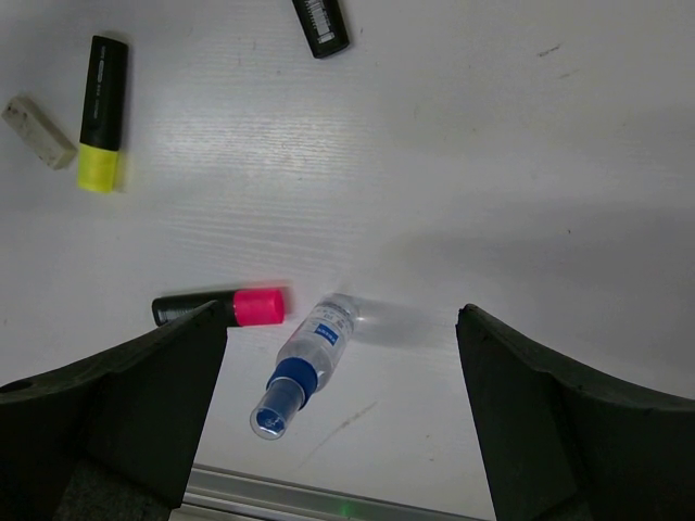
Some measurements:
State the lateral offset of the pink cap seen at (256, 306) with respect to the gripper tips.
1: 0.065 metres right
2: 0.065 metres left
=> 2: 0.065 metres left
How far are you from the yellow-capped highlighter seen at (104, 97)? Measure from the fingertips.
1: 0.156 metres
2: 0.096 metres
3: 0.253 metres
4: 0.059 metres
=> 3: 0.253 metres
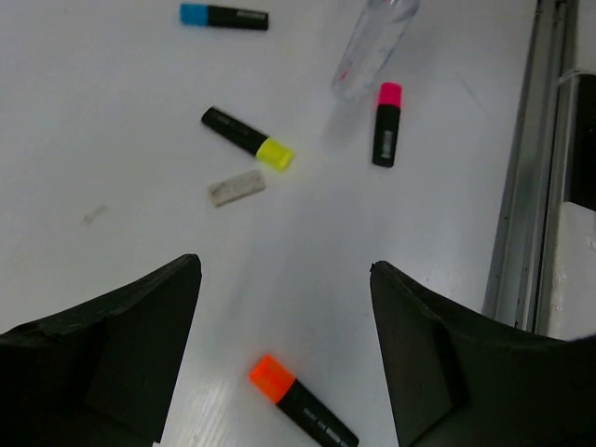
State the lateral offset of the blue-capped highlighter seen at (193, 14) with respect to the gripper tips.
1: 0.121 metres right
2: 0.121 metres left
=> 2: 0.121 metres left
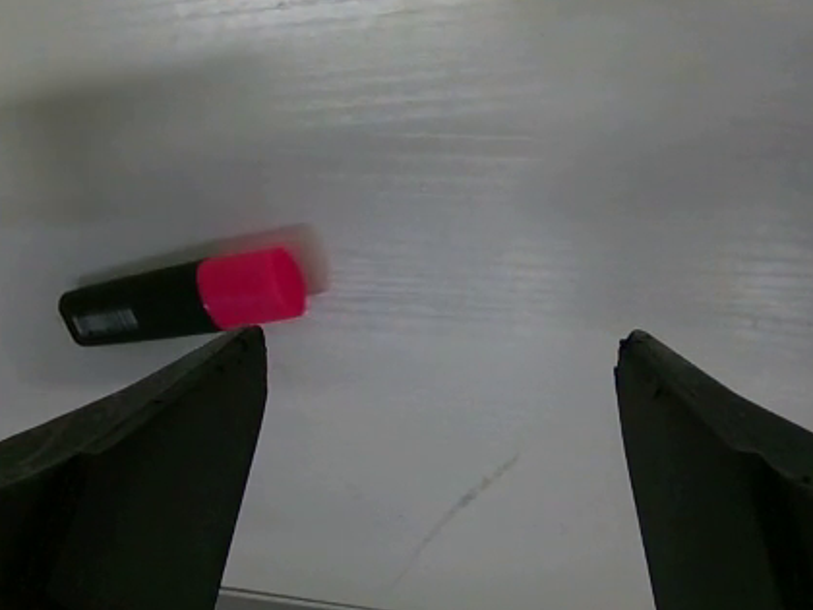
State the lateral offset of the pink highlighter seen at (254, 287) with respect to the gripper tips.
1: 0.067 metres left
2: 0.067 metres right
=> 1: 0.067 metres left
